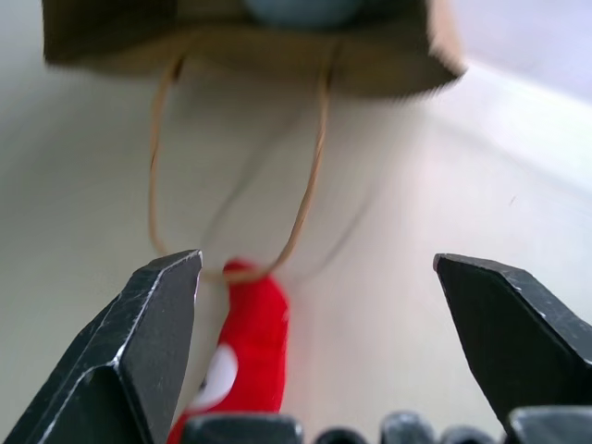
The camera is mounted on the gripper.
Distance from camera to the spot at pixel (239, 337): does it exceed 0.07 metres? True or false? true
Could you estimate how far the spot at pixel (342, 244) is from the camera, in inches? Looks like 7 inches.
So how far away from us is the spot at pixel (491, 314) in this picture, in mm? Around 77 millimetres.
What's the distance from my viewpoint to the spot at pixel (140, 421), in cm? I'd say 6 centimetres.
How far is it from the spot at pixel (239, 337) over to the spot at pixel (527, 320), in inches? 4 inches
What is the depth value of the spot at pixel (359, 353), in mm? Estimated at 148 millimetres.
